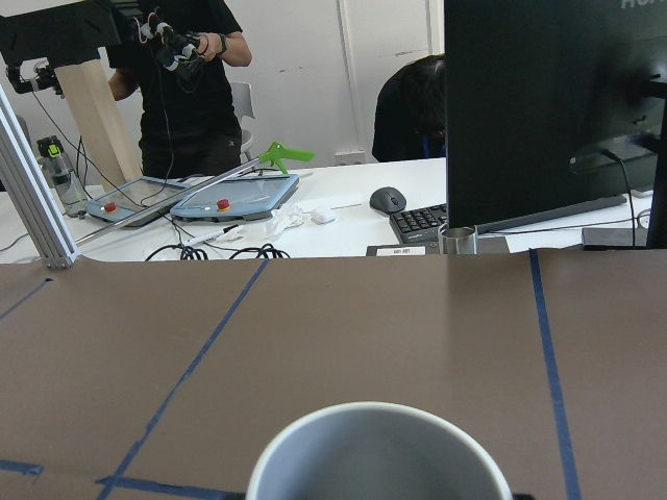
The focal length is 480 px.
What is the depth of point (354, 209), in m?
1.138
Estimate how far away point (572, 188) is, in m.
0.690
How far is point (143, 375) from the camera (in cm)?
58.2
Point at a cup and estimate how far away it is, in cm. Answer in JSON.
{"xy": [369, 450], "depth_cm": 16.8}
